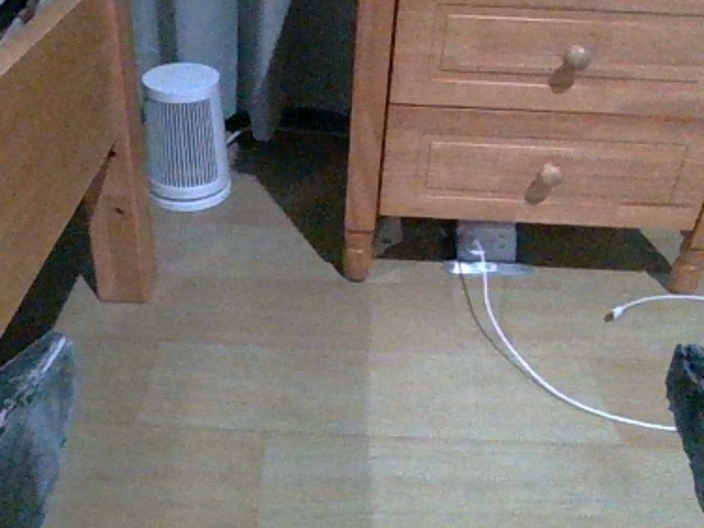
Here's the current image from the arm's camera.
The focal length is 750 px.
> How much more depth does the spot at (437, 259) have than the floor at (270, 469)?
a: 0.164 meters b: 0.835 meters c: 0.282 meters d: 0.485 meters
c
> the depth at the spot at (139, 409)?
a: 1.151 meters b: 0.773 meters c: 0.519 meters
b
> Report the depth value at the spot at (538, 180).
a: 1.706 meters b: 0.873 meters c: 0.447 meters d: 3.333 meters
b
